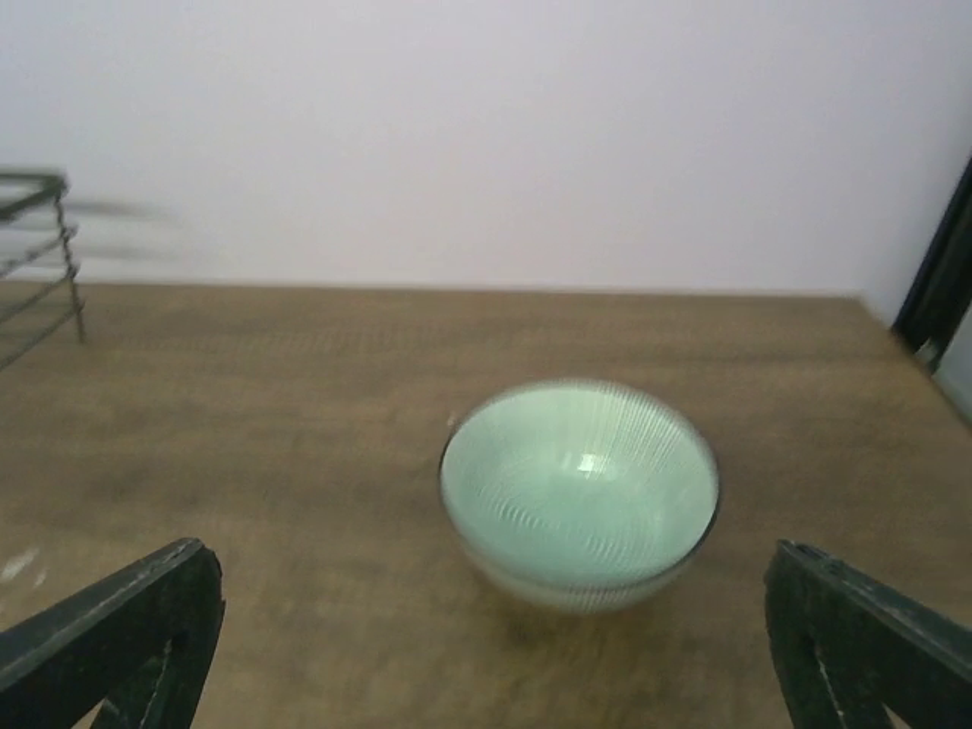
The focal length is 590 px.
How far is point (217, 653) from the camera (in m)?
0.244
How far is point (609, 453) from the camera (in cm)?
28.2
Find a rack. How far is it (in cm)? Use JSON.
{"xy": [38, 228], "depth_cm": 50.3}
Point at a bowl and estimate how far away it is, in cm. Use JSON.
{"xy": [580, 486], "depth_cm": 28.3}
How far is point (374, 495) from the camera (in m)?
0.312
